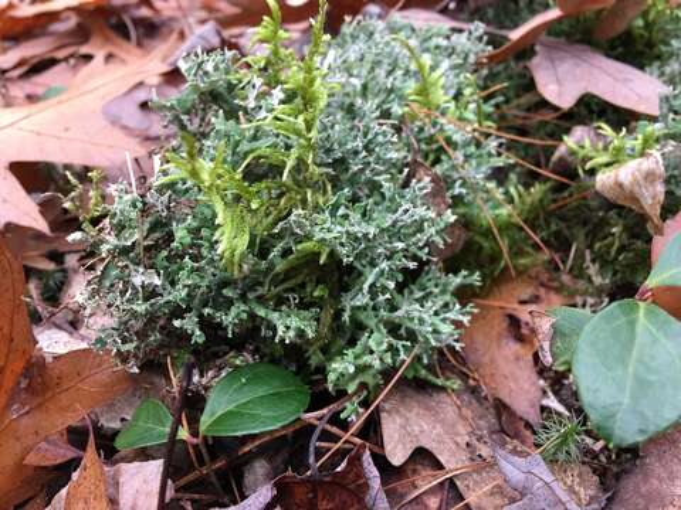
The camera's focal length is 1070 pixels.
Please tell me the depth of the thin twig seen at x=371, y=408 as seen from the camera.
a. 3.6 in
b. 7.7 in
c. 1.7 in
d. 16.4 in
b. 7.7 in
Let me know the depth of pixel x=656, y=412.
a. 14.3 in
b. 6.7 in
b. 6.7 in
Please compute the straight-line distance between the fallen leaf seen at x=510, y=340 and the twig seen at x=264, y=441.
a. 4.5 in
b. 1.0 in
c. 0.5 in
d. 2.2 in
d. 2.2 in
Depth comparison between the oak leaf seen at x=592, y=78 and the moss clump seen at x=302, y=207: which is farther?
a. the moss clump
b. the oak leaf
b. the oak leaf
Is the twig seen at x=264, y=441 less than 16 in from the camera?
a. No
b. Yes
b. Yes
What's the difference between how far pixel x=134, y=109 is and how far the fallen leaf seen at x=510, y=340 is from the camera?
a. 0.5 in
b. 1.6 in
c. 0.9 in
b. 1.6 in
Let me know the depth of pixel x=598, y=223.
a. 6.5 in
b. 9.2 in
b. 9.2 in
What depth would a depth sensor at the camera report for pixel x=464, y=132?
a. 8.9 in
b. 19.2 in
a. 8.9 in
